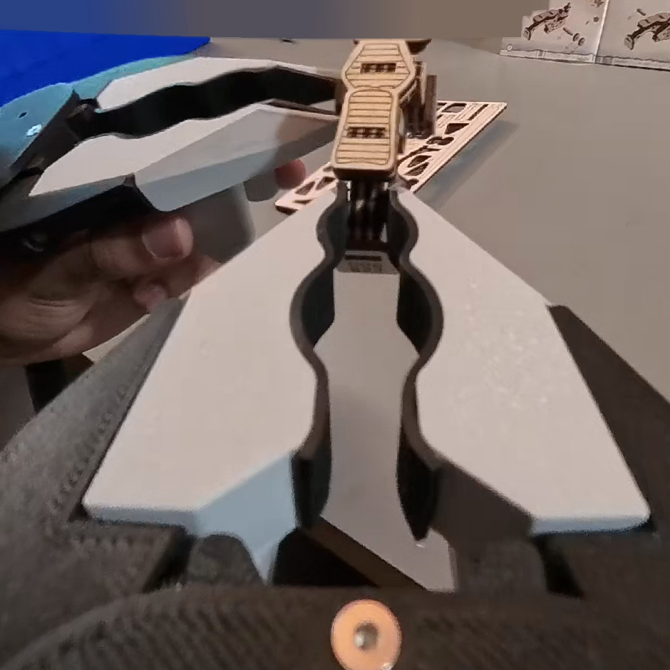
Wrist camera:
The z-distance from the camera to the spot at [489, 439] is 0.074 metres.
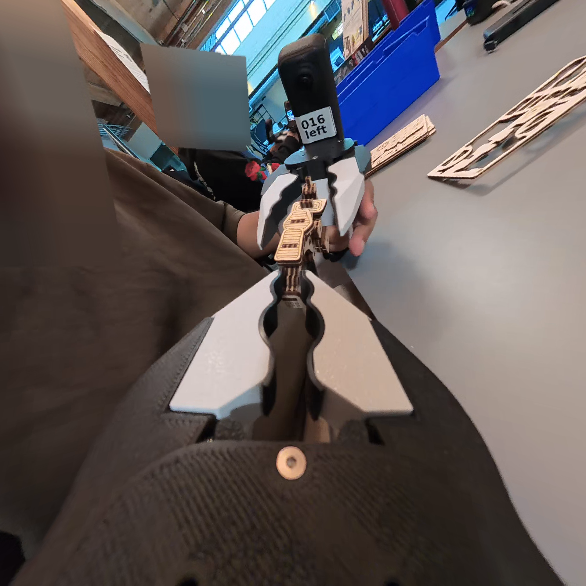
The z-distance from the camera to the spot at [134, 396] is 0.066 metres.
